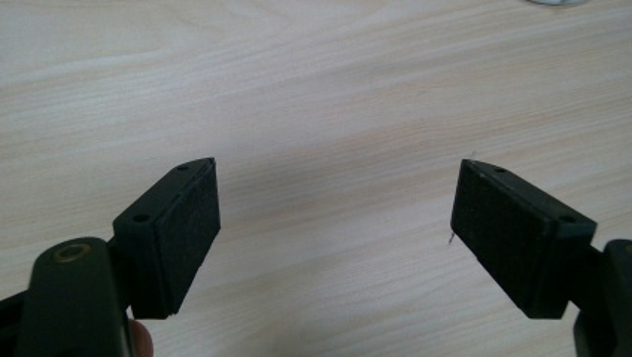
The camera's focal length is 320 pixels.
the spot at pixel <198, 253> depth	89 millimetres
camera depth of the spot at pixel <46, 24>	159 millimetres
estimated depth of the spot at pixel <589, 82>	206 millimetres
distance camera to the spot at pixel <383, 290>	168 millimetres
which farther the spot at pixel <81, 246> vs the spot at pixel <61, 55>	the spot at pixel <61, 55>
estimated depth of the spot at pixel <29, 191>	148 millimetres
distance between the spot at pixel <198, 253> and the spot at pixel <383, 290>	110 millimetres
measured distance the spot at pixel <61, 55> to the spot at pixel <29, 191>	68 millimetres
